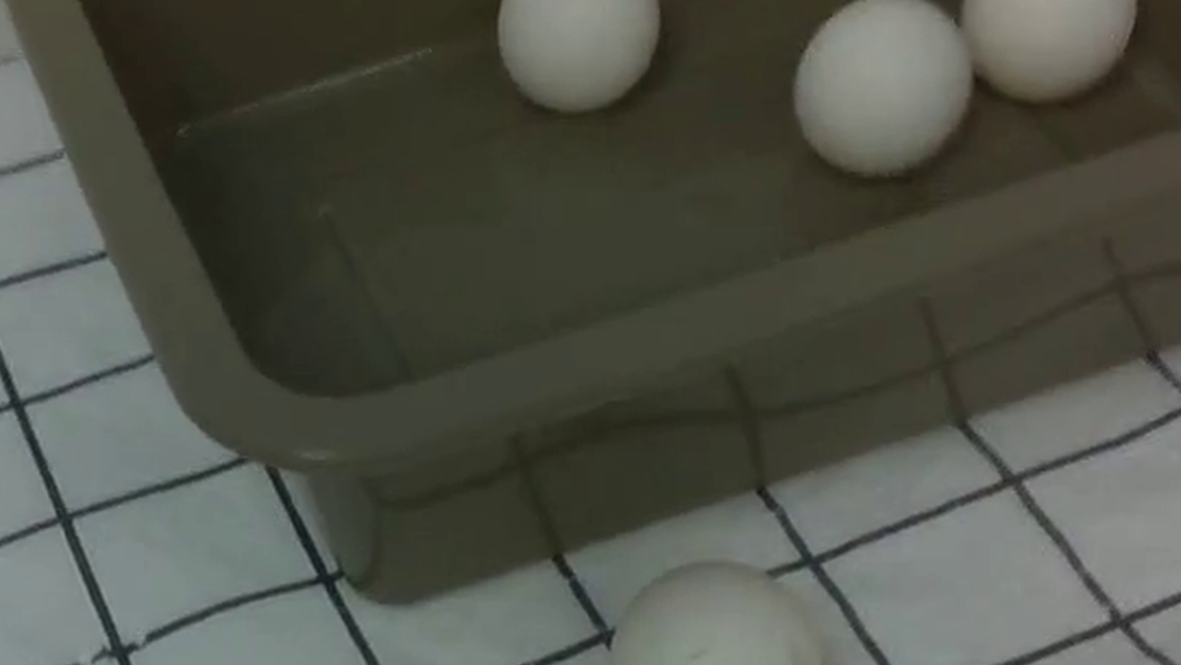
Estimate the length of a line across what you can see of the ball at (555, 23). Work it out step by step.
Real size: about 4.0 cm
Endpoints: (497, 23), (659, 23)
Apparent size = 659 - 497 = 162 px
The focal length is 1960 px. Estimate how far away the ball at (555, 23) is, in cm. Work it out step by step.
Depth = focal length * real size / apparent size = 1960 * 4.0 / 162 = 48.4 cm
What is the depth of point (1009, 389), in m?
0.433
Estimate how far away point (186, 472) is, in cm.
45.2
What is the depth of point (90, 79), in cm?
39.6
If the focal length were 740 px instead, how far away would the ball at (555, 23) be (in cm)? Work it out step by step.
Depth = focal length * real size / apparent size = 740 * 4.0 / 162 = 18.3 cm
